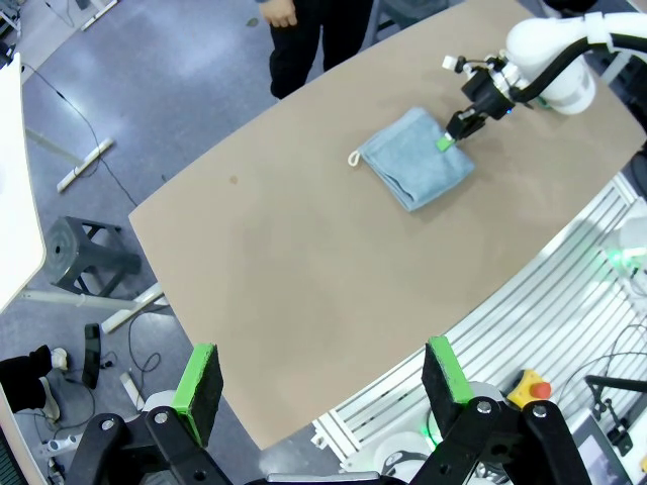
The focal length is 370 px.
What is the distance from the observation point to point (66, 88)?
6.986 feet

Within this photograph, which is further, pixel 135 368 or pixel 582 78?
pixel 135 368

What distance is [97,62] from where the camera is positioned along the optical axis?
2.126 m

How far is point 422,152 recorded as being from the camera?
706mm

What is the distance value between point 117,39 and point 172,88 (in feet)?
2.987

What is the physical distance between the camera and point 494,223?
2.195 feet

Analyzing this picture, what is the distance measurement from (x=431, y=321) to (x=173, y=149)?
1.707m

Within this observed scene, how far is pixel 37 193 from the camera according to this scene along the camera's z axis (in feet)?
6.416

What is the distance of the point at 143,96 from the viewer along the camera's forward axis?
77.26 inches

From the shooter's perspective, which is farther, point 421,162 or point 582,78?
point 421,162

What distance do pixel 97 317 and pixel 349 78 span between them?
1.762m

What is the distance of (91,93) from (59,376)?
188.6 cm

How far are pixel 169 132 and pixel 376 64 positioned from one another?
148.8cm

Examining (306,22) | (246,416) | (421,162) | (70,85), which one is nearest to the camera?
(246,416)

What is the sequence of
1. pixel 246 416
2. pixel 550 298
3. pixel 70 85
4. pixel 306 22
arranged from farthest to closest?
pixel 70 85 → pixel 306 22 → pixel 550 298 → pixel 246 416

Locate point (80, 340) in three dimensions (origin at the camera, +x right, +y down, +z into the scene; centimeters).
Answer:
(-135.6, 50.6, 170.8)

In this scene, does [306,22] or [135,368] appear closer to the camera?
[306,22]

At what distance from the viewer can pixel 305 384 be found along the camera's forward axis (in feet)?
2.151

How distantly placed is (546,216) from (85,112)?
8.661ft

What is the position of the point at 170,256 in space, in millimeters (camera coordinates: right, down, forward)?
(-325, 13, 744)

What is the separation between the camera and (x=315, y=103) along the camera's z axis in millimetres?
771

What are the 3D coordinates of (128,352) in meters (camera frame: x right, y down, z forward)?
(-0.987, 0.523, 1.651)

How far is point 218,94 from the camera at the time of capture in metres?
1.874
